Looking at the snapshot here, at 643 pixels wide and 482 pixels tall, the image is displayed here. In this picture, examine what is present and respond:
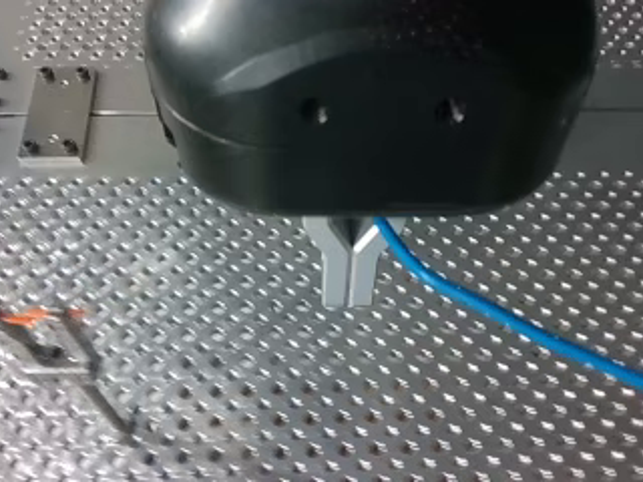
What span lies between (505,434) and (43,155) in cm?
39.6

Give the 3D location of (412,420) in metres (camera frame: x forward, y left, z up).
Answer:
(0.390, -0.058, -0.115)

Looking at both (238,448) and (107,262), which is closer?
(238,448)

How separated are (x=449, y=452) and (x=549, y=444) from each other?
2.53 inches

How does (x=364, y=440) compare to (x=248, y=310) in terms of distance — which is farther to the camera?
(x=248, y=310)

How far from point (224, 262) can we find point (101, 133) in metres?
0.160

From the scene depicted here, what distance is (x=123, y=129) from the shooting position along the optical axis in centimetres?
50.3

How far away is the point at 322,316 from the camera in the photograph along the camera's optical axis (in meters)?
0.426

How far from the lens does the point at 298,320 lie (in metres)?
0.422

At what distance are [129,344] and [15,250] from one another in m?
0.118

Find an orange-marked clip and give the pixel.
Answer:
(27, 320)

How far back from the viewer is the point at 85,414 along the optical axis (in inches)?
14.97

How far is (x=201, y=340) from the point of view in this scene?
41.0 centimetres

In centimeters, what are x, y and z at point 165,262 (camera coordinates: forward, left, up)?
(44.2, 11.3, -1.5)

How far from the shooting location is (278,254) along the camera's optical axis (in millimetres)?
449

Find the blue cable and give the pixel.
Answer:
[553, 348]

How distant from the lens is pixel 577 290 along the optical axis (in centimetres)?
44.7

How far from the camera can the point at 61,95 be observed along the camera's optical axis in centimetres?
51.2

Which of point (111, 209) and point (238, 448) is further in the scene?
point (111, 209)
